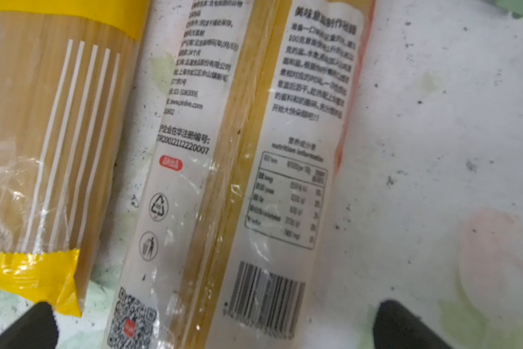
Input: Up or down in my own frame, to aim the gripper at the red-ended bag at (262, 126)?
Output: up
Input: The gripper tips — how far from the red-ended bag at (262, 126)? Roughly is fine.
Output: 0.07 m
